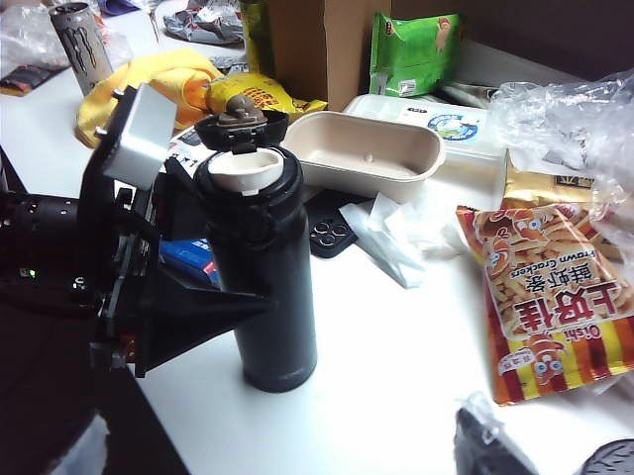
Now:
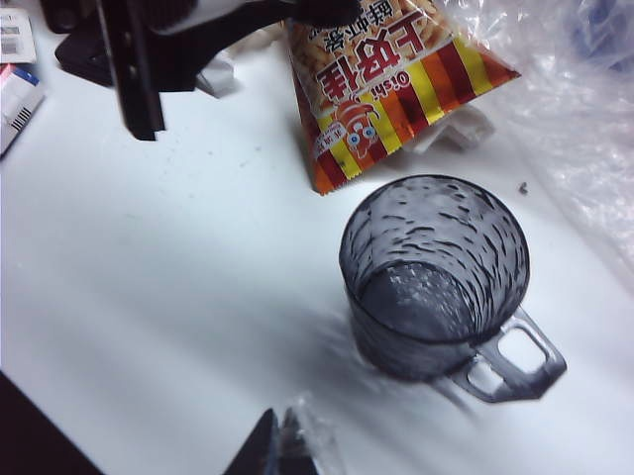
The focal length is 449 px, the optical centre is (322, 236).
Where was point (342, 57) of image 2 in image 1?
[541, 299]
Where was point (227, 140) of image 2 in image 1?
[415, 329]
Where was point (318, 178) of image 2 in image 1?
[499, 390]
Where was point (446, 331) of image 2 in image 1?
out of view
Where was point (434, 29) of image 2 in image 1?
[627, 299]
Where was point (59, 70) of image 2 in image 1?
hidden
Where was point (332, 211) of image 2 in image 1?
[509, 424]
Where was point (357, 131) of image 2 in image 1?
[545, 361]
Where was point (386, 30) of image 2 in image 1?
[585, 289]
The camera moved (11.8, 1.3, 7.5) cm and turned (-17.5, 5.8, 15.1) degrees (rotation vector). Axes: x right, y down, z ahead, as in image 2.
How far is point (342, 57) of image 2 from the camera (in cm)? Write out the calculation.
Same point in image 1: (541, 299)
Lens distortion: small
Without the rotation = (541, 299) rotated by (17.5, -5.8, -15.1) degrees = (482, 110)
Shift in x = 482 − 342 = 140 px
Pixels from centre = 482 − 322 = 160 px
Depth = (focal length × move right − pixels from centre × move ahead) / shift = (449 × 11.8 − 160 × 7.5) / 140 = (5298.2 − 1200) / 140 = 4098.2 / 140 = 29.3 cm
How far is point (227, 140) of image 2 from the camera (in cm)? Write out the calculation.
Same point in image 1: (415, 329)
Lens distortion: small
Without the rotation = (415, 329) rotated by (17.5, -5.8, -15.1) degrees = (371, 171)
Shift in x = 371 − 227 = 144 px
Pixels from centre = 371 − 322 = 49 px
Depth = (focal length × move right − pixels from centre × move ahead) / shift = (449 × 11.8 − 49 × 7.5) / 144 = (5298.2 − 367.5) / 144 = 4930.7 / 144 = 34.2 cm
